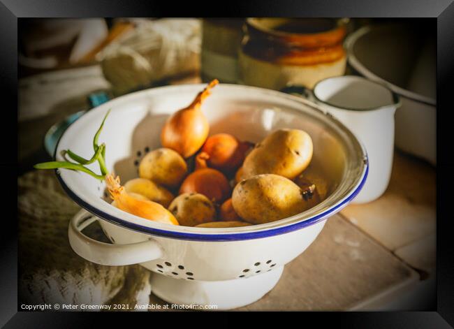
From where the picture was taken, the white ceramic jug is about 704 mm away.
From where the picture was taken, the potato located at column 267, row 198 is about 577 mm away.
